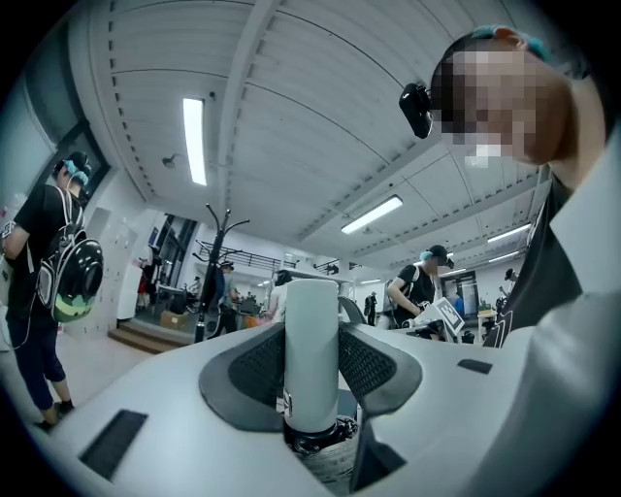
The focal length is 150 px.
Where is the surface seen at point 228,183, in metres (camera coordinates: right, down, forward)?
(-1.380, -1.113, 2.185)

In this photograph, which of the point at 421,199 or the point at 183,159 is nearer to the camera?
the point at 183,159

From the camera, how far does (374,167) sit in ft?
5.680

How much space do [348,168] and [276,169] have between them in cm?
101.8

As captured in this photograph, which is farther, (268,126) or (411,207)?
(411,207)

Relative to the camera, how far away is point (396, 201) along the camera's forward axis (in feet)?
5.740

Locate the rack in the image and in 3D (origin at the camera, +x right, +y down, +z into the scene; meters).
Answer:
(214,257), at (-0.591, 0.053, 0.821)

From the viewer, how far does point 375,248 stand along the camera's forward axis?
12.915ft

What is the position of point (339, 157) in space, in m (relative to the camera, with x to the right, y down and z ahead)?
(0.374, -1.169, 1.670)

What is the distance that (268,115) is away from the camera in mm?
1206

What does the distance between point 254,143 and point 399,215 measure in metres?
2.778

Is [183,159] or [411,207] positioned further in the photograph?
[411,207]

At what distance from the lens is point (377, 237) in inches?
138.08

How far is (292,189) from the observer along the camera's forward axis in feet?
7.519

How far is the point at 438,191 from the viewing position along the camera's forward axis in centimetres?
185.2

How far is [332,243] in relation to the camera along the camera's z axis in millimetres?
4081

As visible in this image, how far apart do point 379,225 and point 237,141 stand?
301.6 cm

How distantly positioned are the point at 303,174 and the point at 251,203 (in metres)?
1.273
